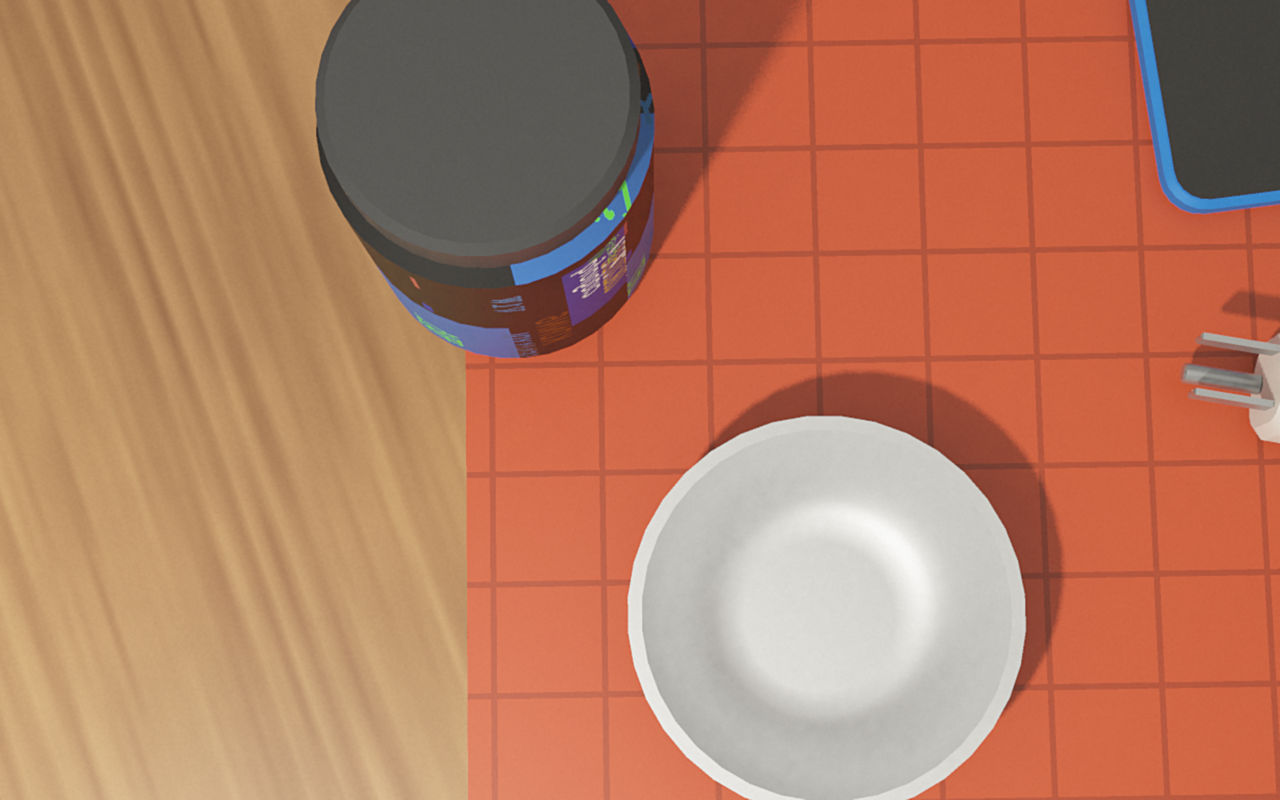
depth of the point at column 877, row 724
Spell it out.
four hundred seventy-nine millimetres
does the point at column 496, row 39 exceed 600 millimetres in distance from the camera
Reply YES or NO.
NO
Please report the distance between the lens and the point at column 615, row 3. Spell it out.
five hundred eight millimetres
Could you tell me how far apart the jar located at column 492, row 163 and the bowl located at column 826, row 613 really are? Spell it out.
one hundred fifty-two millimetres
